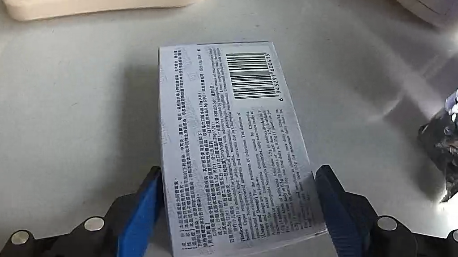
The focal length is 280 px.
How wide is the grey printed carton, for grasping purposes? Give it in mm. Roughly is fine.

63 millimetres

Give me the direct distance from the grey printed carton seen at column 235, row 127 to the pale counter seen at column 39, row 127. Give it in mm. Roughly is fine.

108 millimetres

